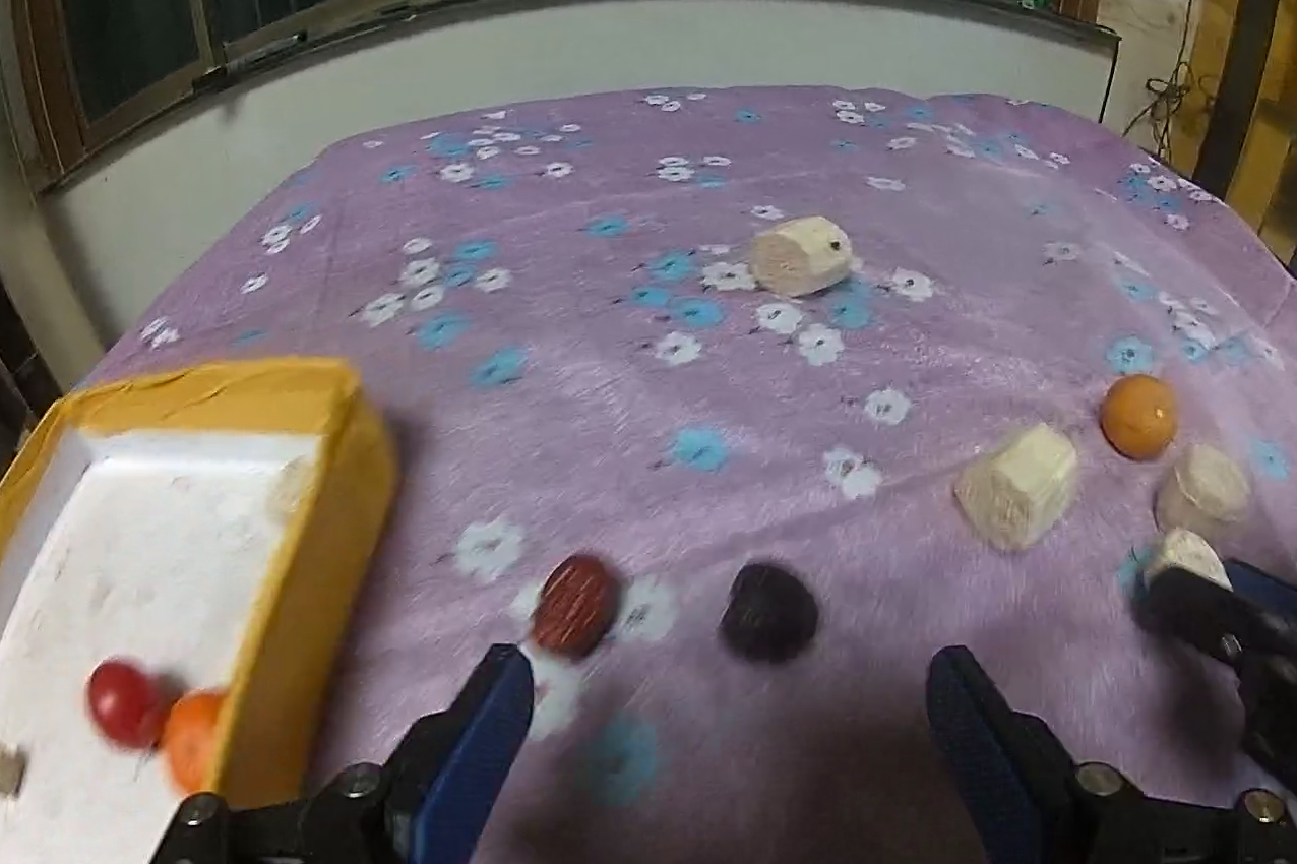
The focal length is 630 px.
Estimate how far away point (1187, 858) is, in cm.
5.6
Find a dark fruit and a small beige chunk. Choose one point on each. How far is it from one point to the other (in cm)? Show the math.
Dark fruit: at (774, 616), depth ≈ 14.6 cm
Small beige chunk: at (1016, 492), depth ≈ 15.6 cm
Offset across the image ≈ 7.3 cm
Depth offset = 15.6 − 14.6 = 1.0 cm
Straight-line distance = √(offset across the image² + depth offset²) = √(7.3² + 1.0²) = 7.4 cm
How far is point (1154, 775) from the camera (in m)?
0.125
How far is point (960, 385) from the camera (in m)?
0.221
